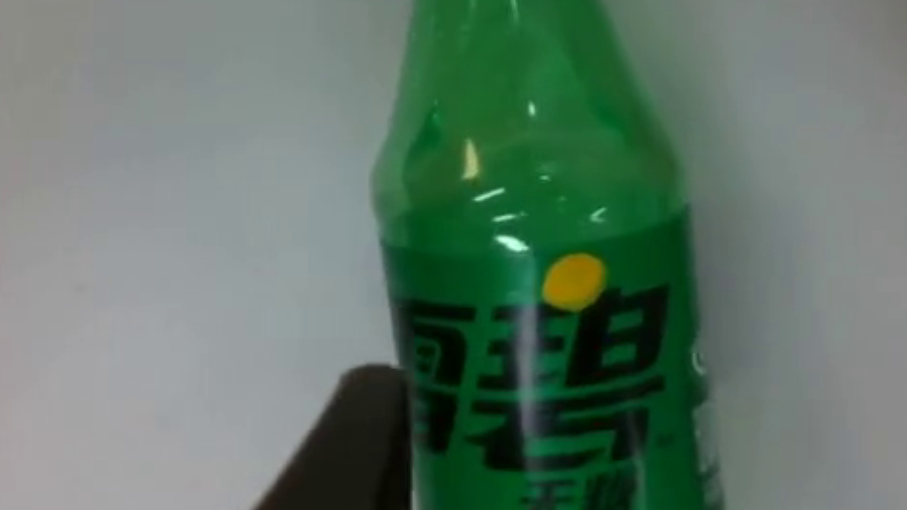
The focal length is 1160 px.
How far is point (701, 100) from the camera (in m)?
0.256
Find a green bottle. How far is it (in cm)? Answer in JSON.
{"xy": [529, 193], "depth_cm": 20.7}
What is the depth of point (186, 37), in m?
0.253
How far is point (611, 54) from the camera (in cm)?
22.4
